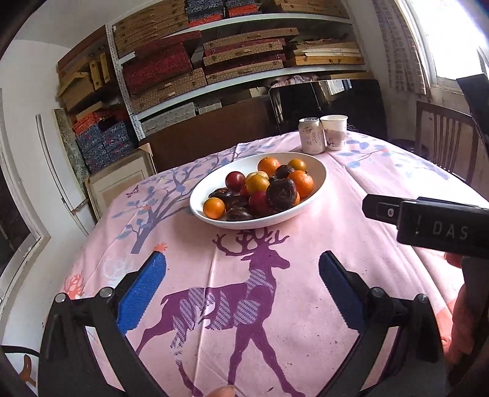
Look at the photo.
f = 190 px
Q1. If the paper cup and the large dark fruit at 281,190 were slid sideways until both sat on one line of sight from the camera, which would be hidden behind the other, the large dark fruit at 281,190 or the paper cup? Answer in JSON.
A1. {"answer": "the paper cup"}

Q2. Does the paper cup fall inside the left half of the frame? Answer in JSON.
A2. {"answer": "no"}

